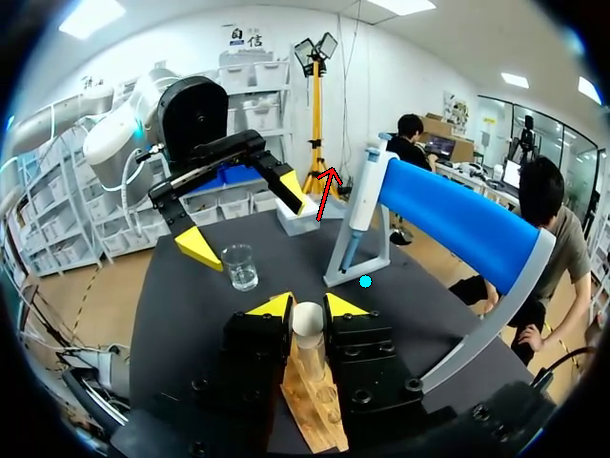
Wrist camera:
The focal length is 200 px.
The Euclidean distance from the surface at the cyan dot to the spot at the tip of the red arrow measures 7.7 ft.
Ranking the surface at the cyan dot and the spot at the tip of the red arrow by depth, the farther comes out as the spot at the tip of the red arrow.
